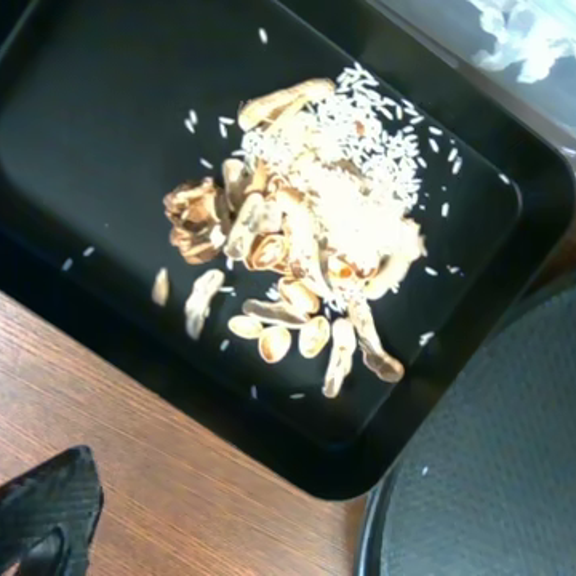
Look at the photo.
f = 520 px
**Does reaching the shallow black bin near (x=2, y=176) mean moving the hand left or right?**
left

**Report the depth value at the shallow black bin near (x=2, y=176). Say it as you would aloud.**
two hundred fifty-two millimetres

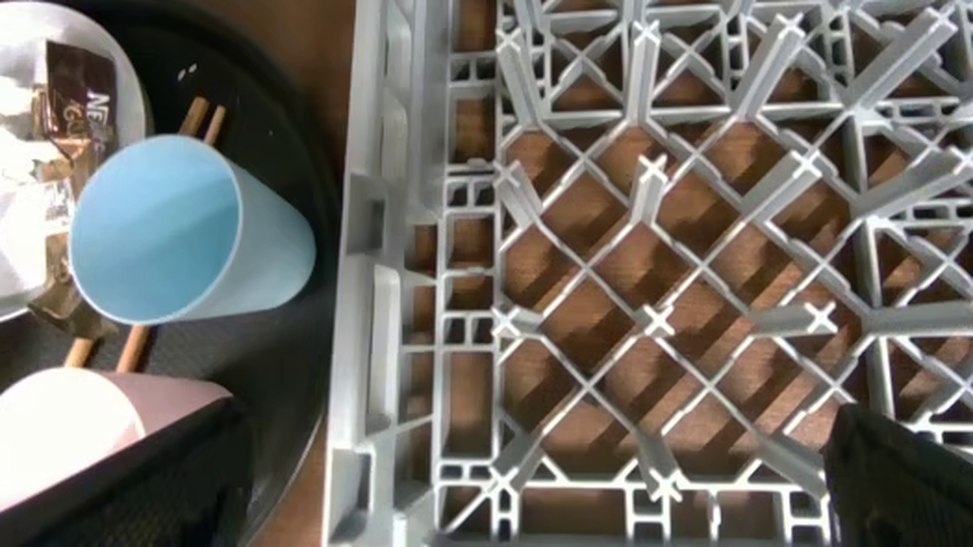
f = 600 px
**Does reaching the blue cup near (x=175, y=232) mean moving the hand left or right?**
left

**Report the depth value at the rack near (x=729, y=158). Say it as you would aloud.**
three hundred seven millimetres

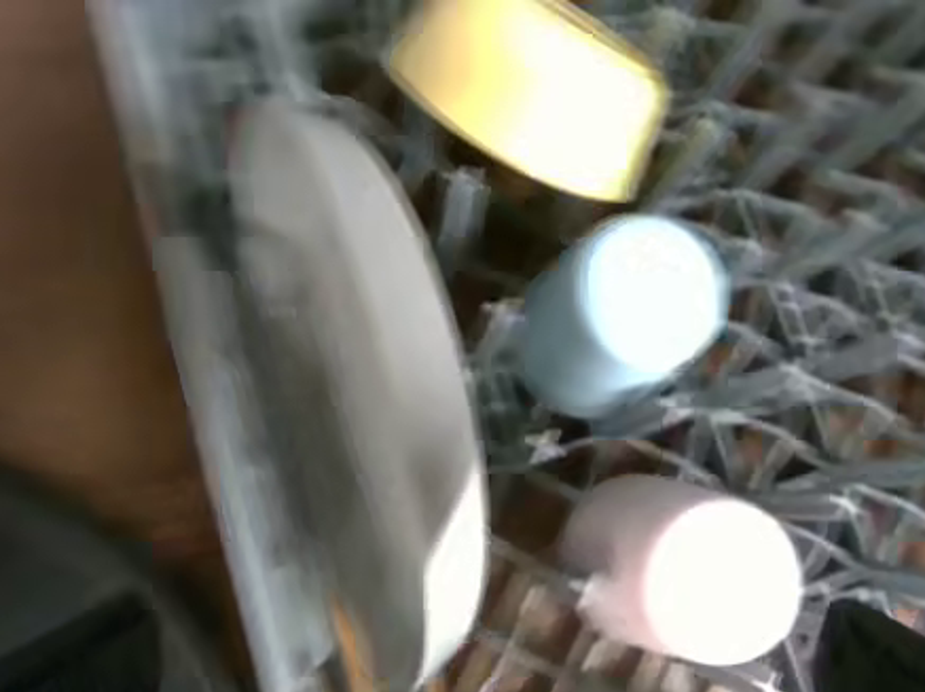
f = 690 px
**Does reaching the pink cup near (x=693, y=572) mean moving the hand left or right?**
right

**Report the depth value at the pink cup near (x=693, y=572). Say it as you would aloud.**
two hundred thirty-four millimetres

